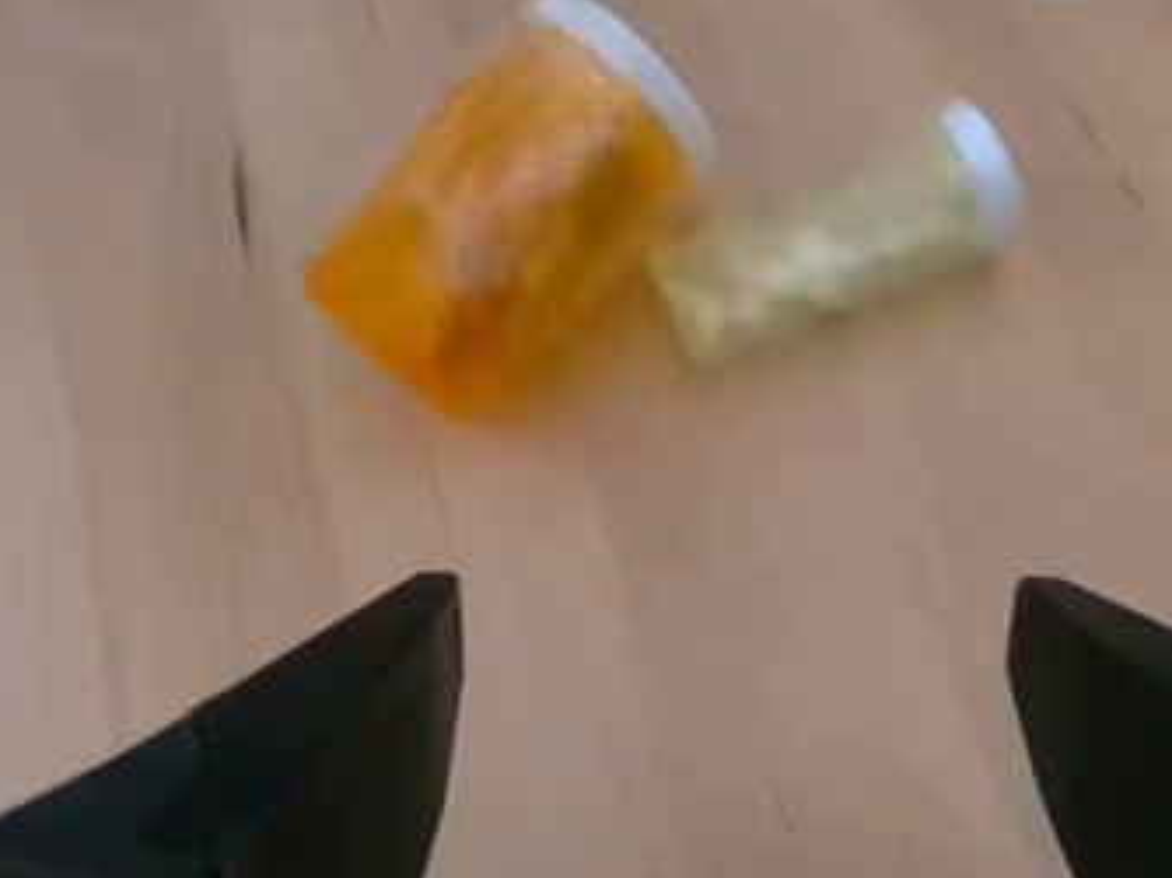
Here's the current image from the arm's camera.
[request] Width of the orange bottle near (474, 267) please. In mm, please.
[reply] Around 42 millimeters.
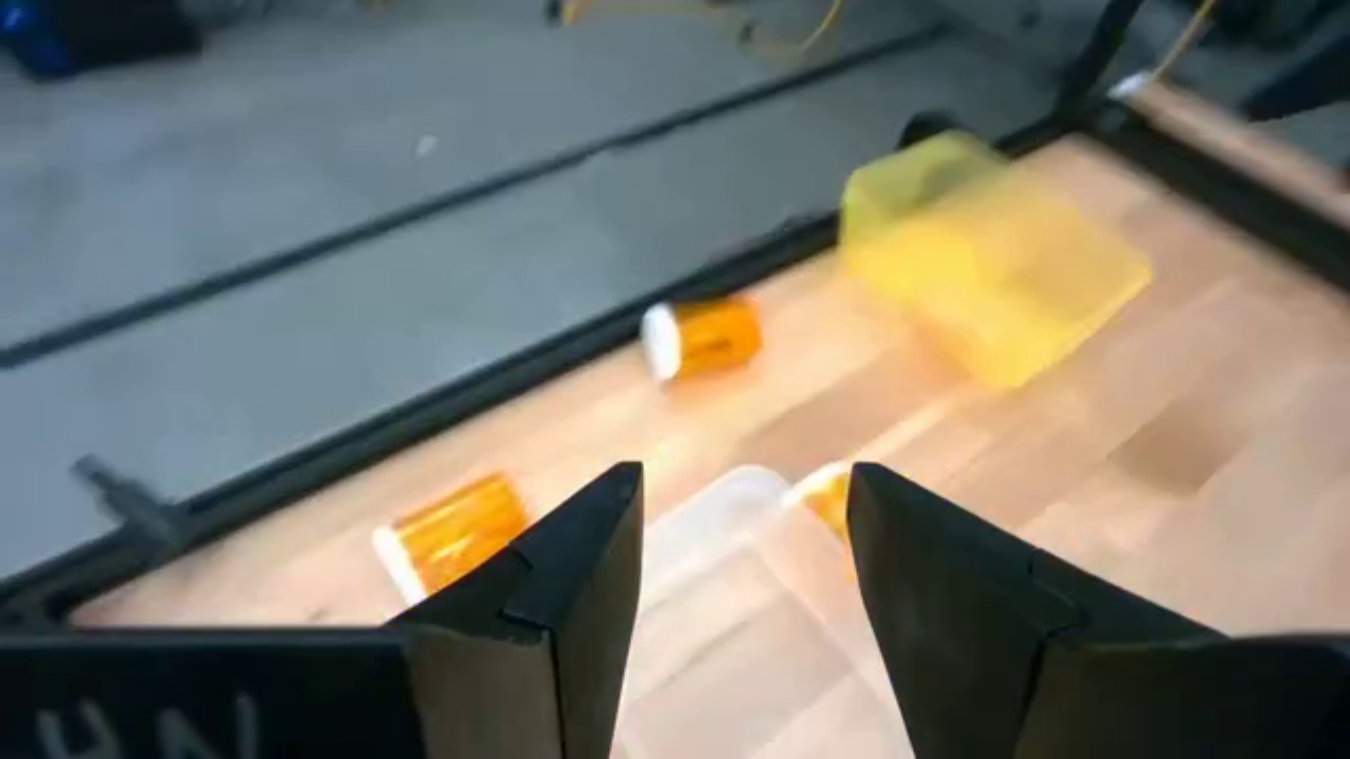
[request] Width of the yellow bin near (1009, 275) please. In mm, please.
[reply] Around 197 millimeters.
